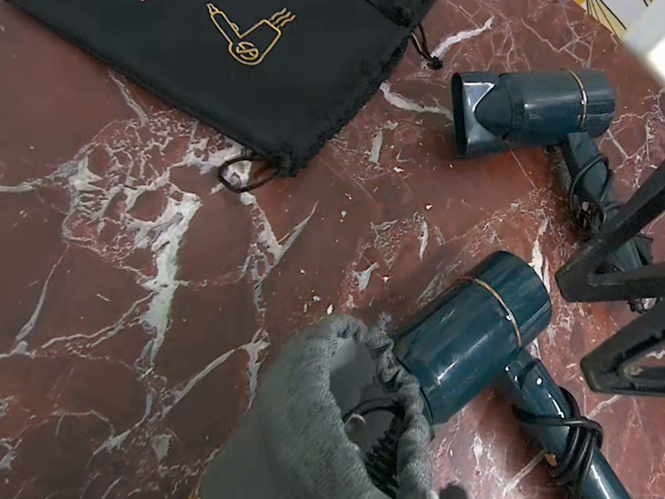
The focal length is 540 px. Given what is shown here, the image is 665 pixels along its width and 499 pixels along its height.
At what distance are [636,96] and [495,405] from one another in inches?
15.78

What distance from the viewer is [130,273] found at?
38.5cm

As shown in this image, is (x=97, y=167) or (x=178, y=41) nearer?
(x=97, y=167)

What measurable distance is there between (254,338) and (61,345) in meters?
0.111

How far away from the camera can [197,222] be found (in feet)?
1.335

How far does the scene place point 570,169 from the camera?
469 mm

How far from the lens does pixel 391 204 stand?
0.447 m

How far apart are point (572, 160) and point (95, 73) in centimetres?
40.2

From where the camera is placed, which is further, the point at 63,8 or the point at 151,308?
the point at 63,8

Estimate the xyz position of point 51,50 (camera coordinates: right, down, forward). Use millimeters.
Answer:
(-202, -140, 434)

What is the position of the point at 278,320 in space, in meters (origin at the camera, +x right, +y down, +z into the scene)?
(-0.033, 0.045, 0.392)

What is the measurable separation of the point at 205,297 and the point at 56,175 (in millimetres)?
127

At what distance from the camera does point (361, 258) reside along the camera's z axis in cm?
42.2

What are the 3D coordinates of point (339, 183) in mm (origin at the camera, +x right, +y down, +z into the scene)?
(9, -52, 443)

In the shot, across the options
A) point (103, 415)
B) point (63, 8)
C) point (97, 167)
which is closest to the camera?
point (103, 415)

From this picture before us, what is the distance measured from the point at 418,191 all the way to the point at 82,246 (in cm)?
24.7

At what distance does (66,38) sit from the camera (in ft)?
1.423

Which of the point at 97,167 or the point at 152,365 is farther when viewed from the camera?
the point at 97,167

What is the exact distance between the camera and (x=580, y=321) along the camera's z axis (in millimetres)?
441

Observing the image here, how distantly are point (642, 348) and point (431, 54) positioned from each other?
0.405 metres

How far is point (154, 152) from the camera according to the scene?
42.1 centimetres

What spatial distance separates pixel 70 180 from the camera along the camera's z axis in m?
0.400

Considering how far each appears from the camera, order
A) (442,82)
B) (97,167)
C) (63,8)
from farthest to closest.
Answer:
(442,82), (63,8), (97,167)
